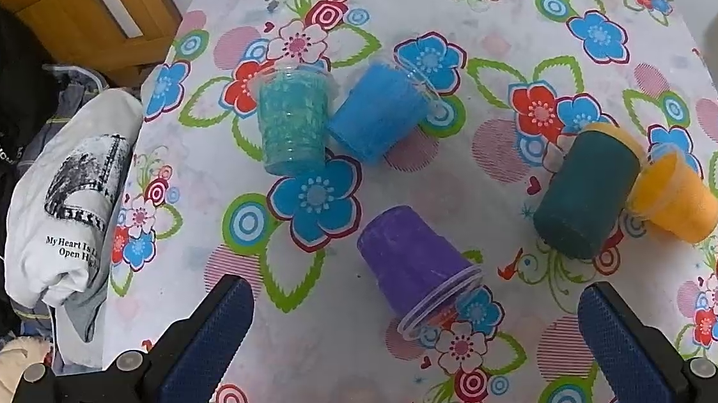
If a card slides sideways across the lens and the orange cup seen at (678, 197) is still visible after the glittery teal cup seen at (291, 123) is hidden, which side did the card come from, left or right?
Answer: left
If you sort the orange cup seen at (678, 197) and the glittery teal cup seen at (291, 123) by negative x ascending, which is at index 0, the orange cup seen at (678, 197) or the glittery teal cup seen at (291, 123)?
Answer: the orange cup
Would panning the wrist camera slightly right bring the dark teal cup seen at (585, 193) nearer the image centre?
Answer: yes
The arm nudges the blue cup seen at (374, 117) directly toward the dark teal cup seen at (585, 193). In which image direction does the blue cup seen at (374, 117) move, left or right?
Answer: right
